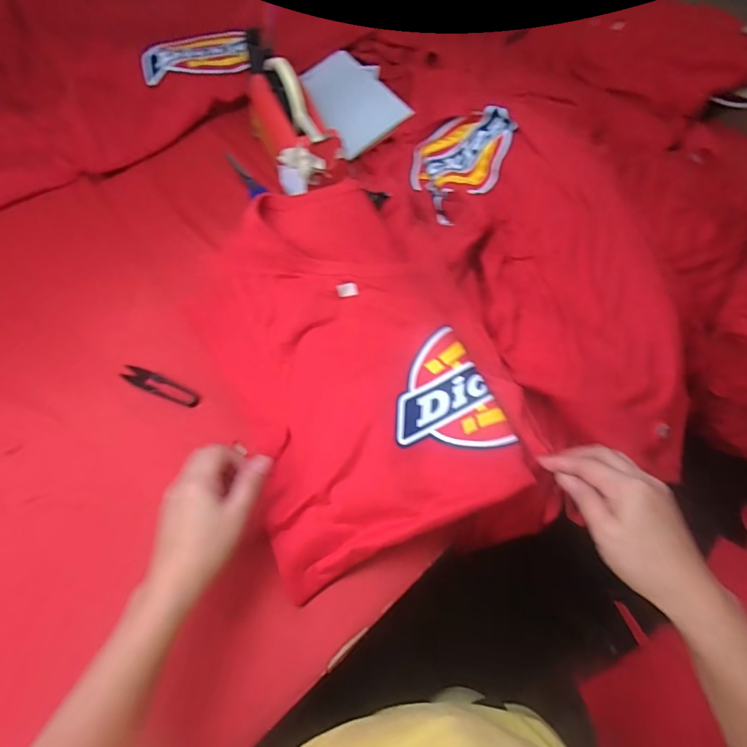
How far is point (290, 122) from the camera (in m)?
0.57
